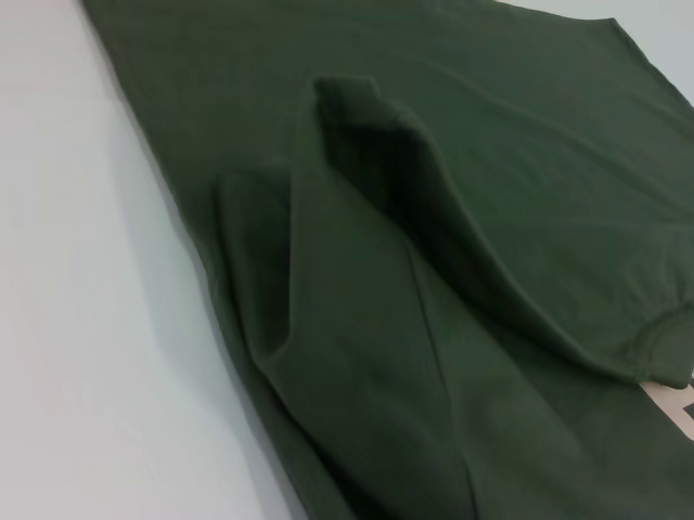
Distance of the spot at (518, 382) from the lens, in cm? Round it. 26 cm.
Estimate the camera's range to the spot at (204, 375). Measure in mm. 215 mm.
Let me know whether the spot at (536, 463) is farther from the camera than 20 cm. Yes.
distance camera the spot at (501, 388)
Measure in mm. 254 mm.
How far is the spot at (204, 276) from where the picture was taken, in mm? 243 mm.
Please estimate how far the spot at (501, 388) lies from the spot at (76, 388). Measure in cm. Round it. 15 cm.
